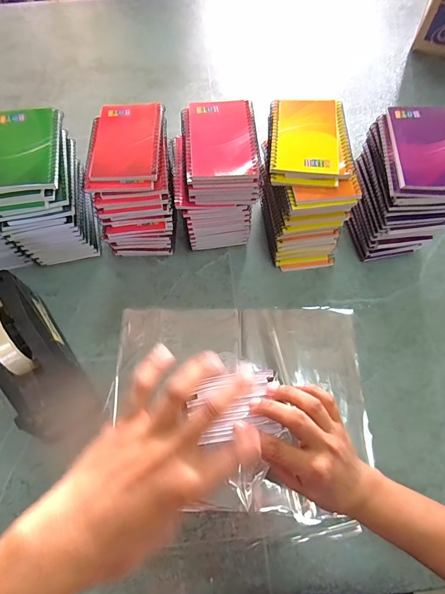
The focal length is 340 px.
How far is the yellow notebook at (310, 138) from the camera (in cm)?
43.2
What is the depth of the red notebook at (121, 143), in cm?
44.1
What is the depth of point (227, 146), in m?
0.428
